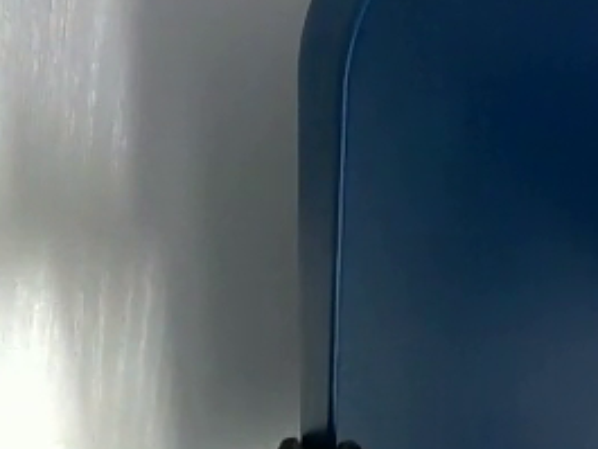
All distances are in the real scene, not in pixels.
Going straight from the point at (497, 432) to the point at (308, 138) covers 3.7 inches.
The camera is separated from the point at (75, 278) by 6.6 inches.
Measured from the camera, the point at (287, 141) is 7.2 inches away.
